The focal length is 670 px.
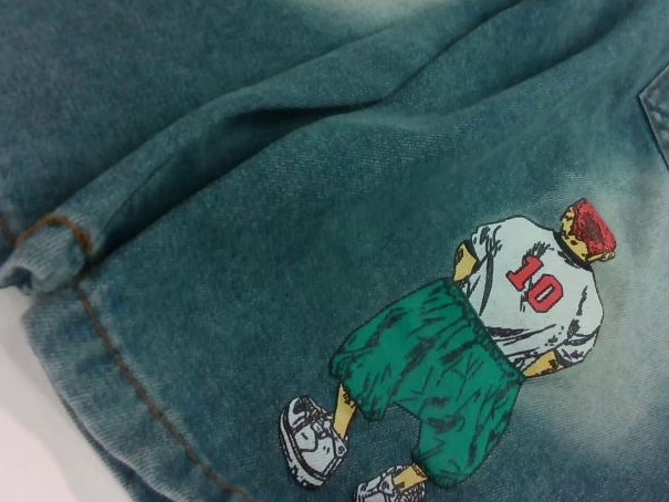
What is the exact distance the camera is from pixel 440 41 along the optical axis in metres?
0.26

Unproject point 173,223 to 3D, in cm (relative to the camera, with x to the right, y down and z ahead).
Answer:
(-4.4, -0.7, 18.4)

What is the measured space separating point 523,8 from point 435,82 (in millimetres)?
52

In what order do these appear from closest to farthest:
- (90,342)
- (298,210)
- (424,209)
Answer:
(90,342)
(298,210)
(424,209)

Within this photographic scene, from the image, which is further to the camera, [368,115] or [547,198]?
[547,198]

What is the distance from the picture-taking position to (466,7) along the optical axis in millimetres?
281

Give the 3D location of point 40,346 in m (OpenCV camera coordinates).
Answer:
(-0.074, 0.024, 0.170)

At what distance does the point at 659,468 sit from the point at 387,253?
0.444ft

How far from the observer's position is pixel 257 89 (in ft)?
0.69

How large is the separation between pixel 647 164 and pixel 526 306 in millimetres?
107

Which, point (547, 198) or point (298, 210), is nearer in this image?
point (298, 210)

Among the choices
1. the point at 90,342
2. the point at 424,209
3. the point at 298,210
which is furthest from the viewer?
the point at 424,209

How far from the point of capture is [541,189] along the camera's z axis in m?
0.28

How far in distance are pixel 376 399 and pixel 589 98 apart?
0.535ft

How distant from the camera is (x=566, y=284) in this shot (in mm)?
266

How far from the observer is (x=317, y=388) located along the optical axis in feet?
0.69

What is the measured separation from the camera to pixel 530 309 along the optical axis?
25.3cm

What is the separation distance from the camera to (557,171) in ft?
0.93

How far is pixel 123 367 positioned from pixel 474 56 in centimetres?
17.1

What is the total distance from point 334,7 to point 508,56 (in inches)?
2.76

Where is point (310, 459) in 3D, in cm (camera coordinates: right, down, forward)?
(-0.7, 6.3, 20.2)

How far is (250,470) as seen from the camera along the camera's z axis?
19.4 cm
